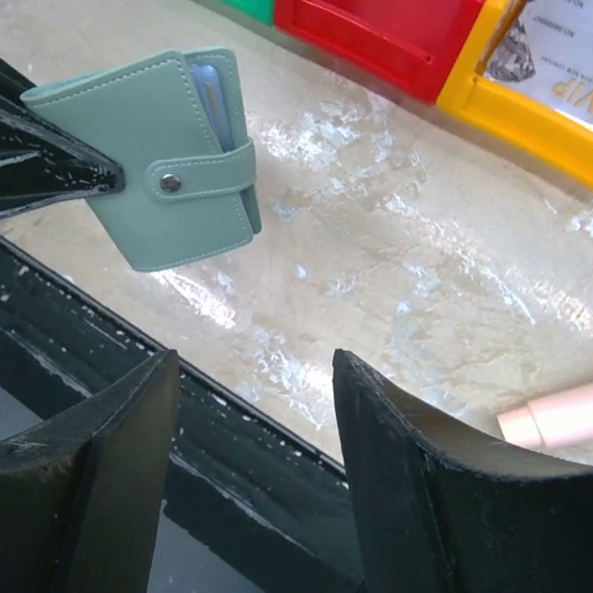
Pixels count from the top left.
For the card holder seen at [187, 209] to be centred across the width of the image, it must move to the right.
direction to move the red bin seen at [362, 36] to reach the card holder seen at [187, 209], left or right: left
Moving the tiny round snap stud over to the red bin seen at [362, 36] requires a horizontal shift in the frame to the right.
